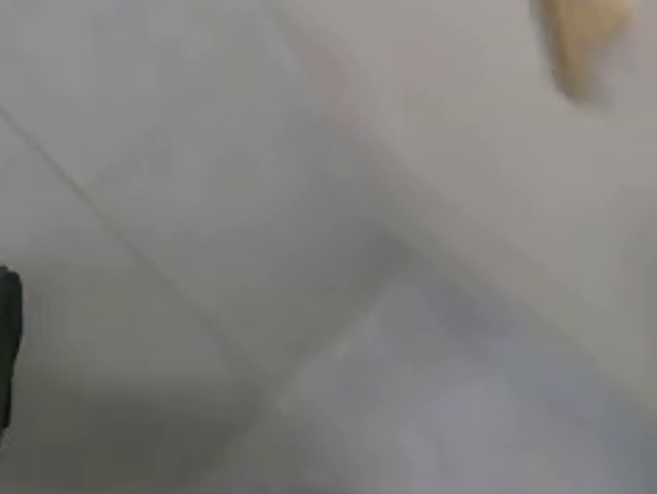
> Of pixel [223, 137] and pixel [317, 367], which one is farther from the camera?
pixel [317, 367]
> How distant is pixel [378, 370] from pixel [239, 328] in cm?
18.4
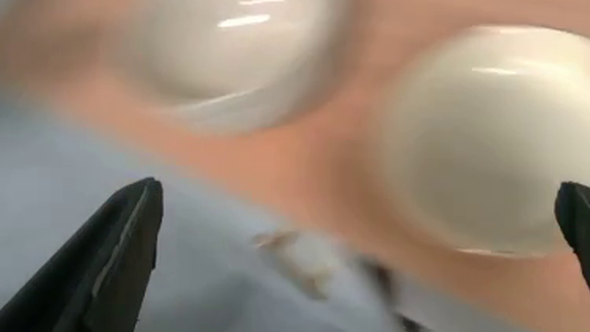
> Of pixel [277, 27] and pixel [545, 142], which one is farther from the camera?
pixel [277, 27]
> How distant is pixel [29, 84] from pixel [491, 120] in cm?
42.9
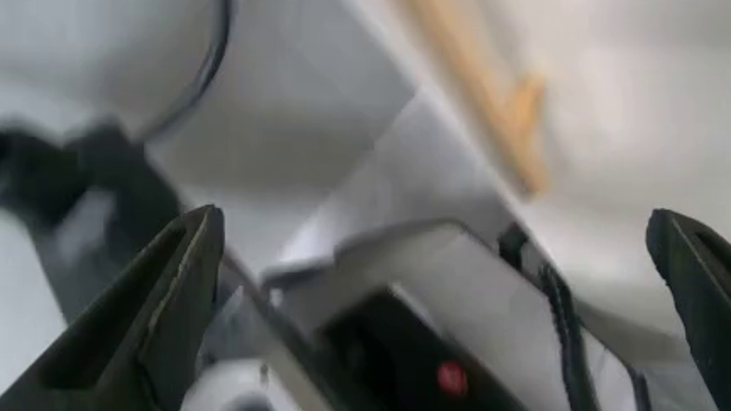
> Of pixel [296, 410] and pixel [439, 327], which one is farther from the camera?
pixel [439, 327]
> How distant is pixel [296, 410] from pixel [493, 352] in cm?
29.2
